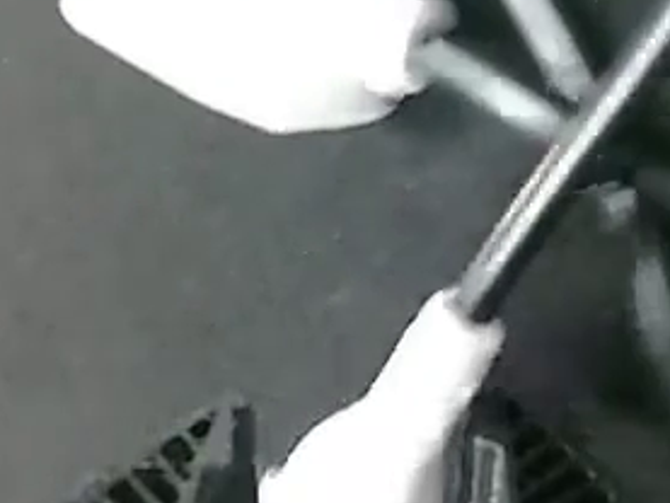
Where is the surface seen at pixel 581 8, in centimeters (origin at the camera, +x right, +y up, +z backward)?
(2.7, 2.7, -12.3)

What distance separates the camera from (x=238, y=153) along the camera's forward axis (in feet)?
0.584

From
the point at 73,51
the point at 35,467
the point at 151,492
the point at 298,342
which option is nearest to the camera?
the point at 151,492

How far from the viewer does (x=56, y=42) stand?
21.5 centimetres

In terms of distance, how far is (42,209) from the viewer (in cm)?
23.5

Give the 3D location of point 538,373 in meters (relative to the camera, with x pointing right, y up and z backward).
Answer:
(0.026, -0.016, -0.138)

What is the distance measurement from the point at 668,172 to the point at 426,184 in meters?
0.038

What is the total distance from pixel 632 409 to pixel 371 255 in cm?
4.6

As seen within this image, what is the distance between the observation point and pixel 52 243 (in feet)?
0.770

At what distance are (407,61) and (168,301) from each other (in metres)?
0.088

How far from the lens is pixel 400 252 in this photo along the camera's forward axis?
0.503 feet

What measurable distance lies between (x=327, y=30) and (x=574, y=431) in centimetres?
5.8

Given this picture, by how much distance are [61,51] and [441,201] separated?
0.102m

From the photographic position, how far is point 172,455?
0.123 m

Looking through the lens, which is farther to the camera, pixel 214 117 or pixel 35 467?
pixel 35 467

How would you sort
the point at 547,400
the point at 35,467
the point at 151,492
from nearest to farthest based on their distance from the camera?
the point at 151,492 < the point at 547,400 < the point at 35,467

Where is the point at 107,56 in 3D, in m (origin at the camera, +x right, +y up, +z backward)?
(-0.041, 0.035, -0.202)

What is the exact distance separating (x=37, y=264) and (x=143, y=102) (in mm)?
63

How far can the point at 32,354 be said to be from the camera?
0.830 feet

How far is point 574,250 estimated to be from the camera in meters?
0.131

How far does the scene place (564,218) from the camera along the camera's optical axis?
131 millimetres

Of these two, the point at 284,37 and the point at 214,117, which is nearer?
the point at 284,37

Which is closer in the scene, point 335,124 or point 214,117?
point 335,124
